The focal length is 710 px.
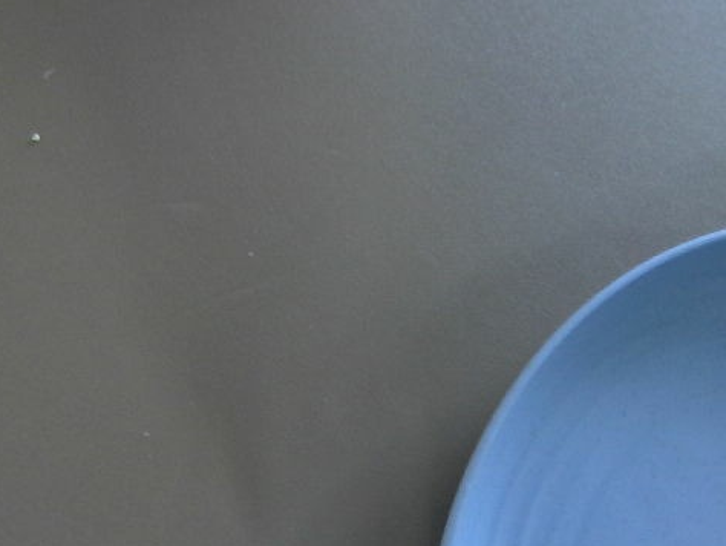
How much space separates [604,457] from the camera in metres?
0.20

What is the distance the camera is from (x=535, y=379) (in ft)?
0.59

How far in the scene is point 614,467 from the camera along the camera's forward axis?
0.20 metres

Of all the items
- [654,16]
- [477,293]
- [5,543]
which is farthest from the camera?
[654,16]

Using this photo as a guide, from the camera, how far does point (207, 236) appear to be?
0.20 meters

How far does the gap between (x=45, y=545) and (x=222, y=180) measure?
0.10 m

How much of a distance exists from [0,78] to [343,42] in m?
0.10

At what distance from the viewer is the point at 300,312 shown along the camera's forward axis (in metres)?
0.20

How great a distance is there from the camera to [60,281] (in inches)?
7.37

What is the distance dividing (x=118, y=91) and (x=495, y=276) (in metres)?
0.12

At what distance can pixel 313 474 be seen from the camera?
19.0 cm

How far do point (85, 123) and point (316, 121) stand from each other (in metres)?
0.06

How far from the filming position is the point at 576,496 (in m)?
0.20

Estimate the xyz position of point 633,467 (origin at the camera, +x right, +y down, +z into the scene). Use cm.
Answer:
(7.6, 5.5, 20.2)

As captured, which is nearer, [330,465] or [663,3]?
[330,465]

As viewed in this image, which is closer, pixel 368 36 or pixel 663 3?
pixel 368 36

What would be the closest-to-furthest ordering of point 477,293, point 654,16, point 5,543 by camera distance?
point 5,543 → point 477,293 → point 654,16

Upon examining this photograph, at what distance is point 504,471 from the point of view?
0.18 metres

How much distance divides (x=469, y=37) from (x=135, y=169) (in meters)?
0.11

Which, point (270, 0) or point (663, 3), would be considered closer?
point (270, 0)

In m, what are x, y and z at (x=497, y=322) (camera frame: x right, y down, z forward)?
(0.039, 0.014, 0.207)

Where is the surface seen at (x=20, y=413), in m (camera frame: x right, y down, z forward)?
(-0.087, 0.036, 0.180)

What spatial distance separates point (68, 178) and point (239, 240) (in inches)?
1.91
